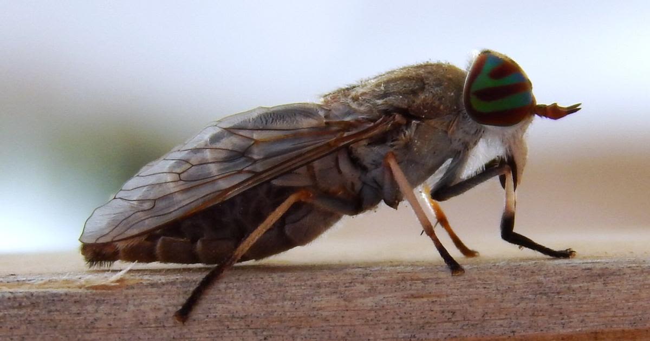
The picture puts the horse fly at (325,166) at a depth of 1.2 inches.
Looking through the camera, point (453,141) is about 1.2 inches away.
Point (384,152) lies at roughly 1.2 inches from the camera.
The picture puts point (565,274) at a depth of 0.9 inches.
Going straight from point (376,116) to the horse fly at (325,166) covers 0.1 inches.
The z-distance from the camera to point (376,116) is 1.1 inches.
